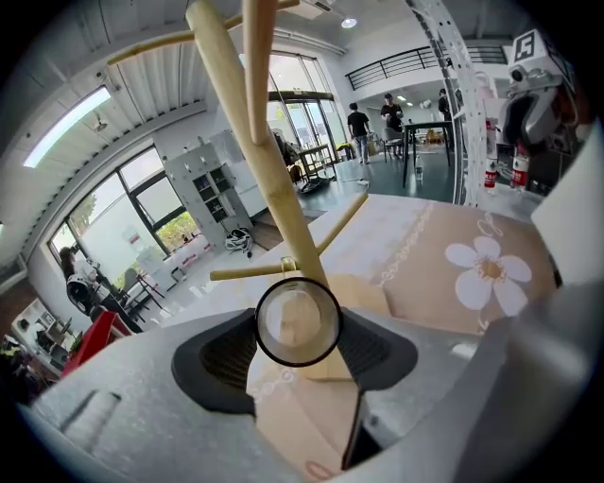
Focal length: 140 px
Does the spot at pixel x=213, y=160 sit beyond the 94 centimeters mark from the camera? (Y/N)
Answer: Y
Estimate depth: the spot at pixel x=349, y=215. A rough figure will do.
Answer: 12 centimeters
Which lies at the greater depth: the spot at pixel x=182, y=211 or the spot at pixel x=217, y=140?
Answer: The spot at pixel x=182, y=211
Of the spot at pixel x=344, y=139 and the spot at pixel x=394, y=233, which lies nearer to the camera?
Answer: The spot at pixel x=394, y=233
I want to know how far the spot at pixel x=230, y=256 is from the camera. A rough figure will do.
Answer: 224 centimeters
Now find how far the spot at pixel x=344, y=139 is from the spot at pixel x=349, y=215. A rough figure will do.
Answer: 647 centimeters
